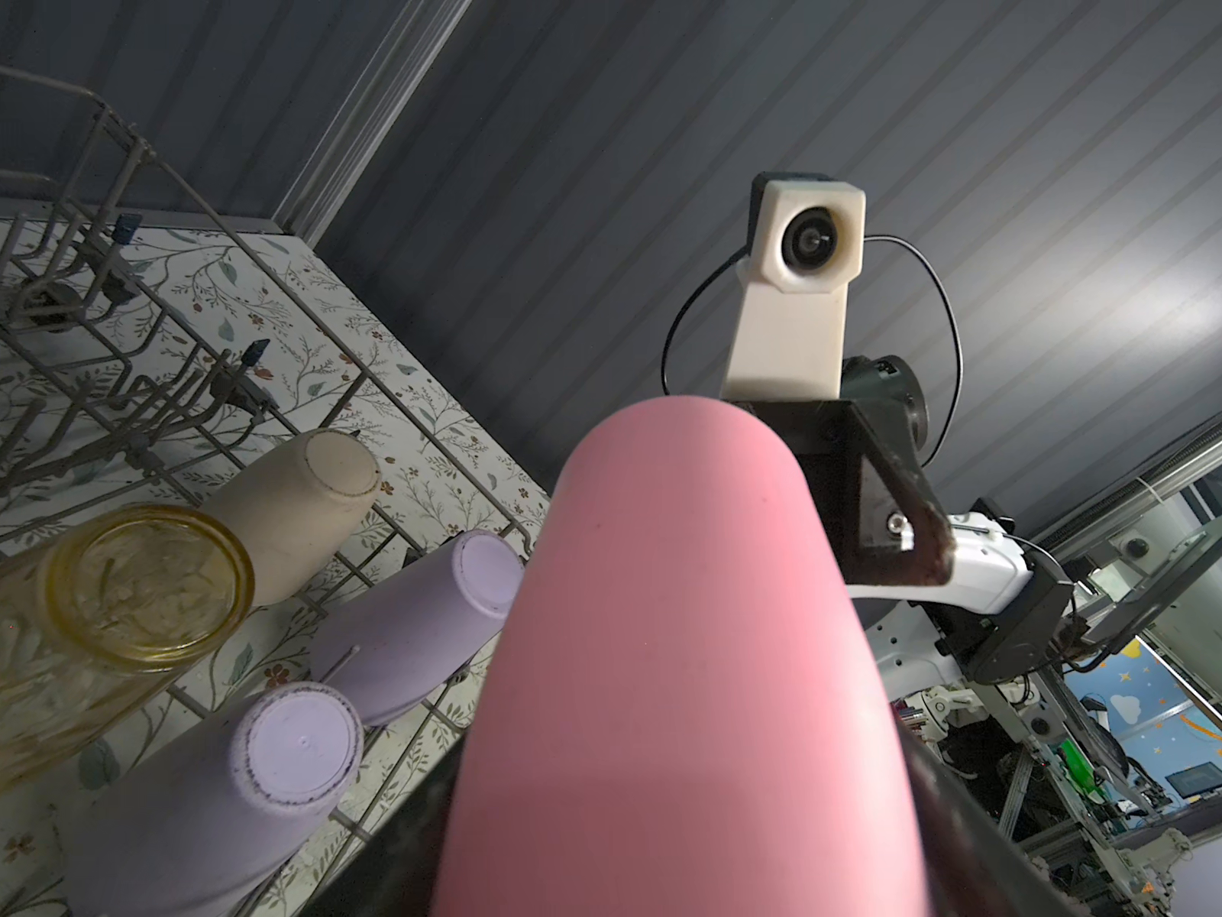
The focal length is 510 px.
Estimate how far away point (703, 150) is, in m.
0.630
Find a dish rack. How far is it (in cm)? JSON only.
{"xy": [73, 326], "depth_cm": 36.3}
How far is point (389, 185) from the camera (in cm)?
68.4
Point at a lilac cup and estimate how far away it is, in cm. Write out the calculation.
Location: (419, 622)
Edges: (386, 579), (456, 669)
Size in pixels = sqrt((456 - 386)**2 + (669 - 579)**2) = 114 px
Real size ~ 7.0 cm
Depth = focal length * real size / size in pixels = 510 * 7.0 / 114 = 31.3 cm
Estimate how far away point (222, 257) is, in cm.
55.3
